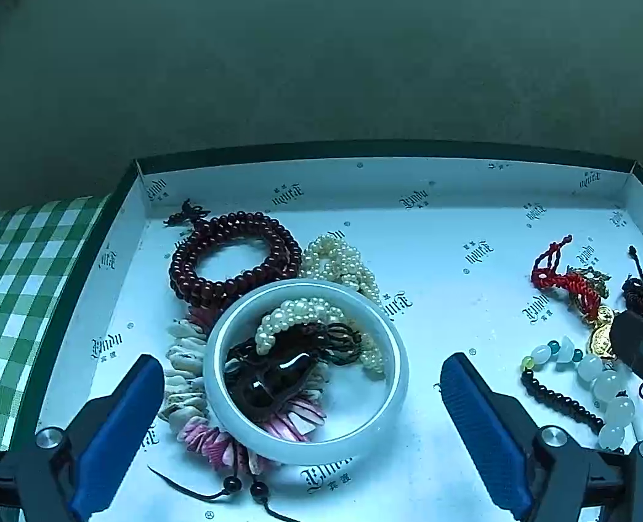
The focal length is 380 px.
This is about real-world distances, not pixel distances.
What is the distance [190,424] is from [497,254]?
6.37 inches

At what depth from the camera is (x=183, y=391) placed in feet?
0.40

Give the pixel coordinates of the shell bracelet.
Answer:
(186, 385)

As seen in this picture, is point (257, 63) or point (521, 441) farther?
point (257, 63)

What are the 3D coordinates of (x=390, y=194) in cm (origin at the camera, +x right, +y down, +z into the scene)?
(3.9, -3.7, 20.8)

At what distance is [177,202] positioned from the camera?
205 millimetres

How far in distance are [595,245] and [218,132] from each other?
0.35 meters

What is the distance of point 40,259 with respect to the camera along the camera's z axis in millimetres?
189

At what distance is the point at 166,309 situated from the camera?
16.3cm

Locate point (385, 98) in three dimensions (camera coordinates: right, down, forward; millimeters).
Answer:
(65, -161, 351)

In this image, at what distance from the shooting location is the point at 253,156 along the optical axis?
0.20 m

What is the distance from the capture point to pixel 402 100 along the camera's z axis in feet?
1.16

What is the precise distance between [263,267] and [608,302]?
0.18 metres

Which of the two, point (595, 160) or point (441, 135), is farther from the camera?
point (441, 135)

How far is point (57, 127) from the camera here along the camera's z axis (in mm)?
338

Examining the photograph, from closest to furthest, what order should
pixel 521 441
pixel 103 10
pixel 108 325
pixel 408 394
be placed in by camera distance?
pixel 521 441 < pixel 408 394 < pixel 108 325 < pixel 103 10

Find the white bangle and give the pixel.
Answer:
[305,446]

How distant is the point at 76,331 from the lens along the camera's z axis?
131 millimetres

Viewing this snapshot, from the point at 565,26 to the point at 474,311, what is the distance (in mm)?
342
